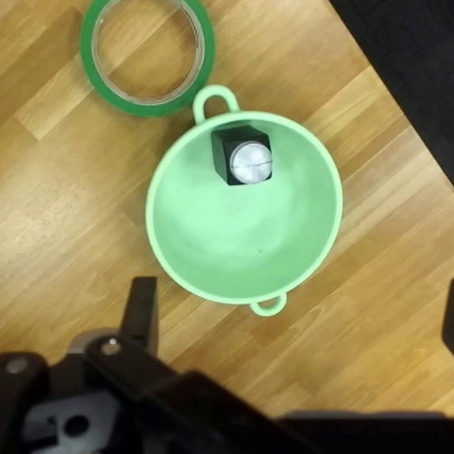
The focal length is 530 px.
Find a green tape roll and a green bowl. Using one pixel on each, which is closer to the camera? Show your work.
Green tape roll: pixel (121, 98), depth ~ 39.7 cm
Green bowl: pixel (239, 237), depth ~ 47.3 cm
Depths: 39.7 < 47.3
Closer: green tape roll
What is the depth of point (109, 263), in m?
0.46
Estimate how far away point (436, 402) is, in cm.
56.5
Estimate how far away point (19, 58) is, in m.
0.40
